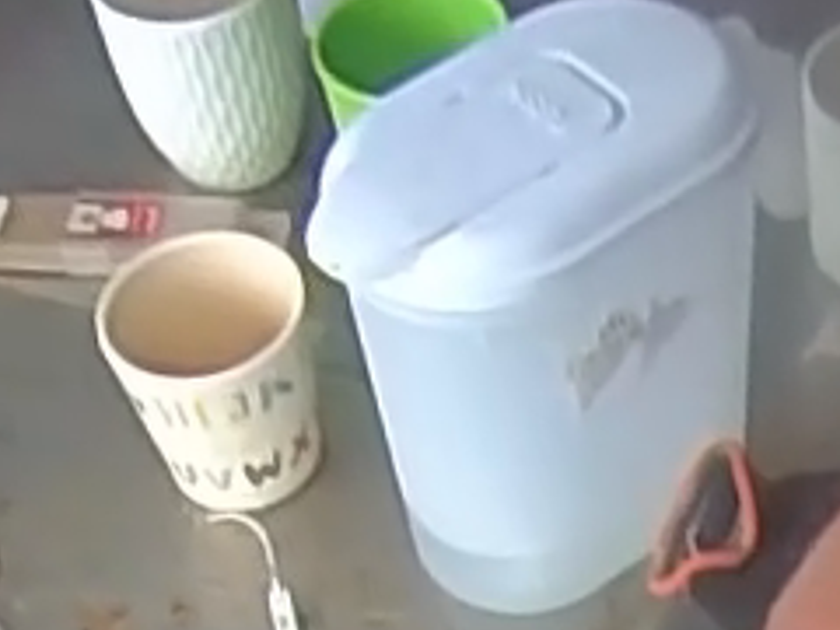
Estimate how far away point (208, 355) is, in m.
0.70
